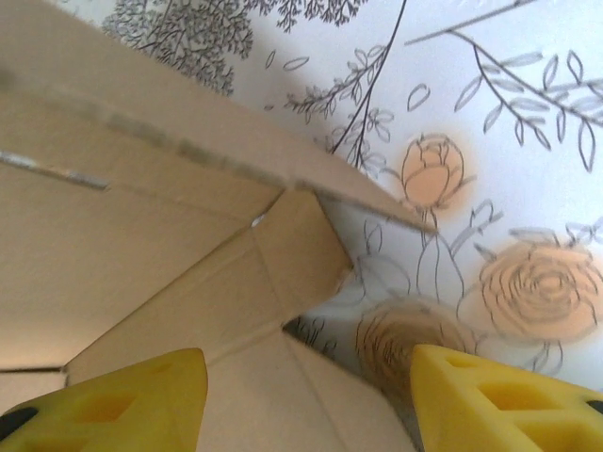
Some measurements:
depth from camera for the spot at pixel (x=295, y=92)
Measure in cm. That's 11.3 cm.
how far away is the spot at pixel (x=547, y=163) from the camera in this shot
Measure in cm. Roughly 8.2 cm.
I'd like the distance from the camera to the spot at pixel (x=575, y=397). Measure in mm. The spot at pixel (x=575, y=397) sits about 64 mm away.
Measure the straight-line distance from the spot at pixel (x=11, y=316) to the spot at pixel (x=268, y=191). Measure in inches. roughly 5.3 in
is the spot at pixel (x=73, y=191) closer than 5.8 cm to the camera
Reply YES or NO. NO
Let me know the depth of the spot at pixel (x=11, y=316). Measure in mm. Looks like 159 mm.
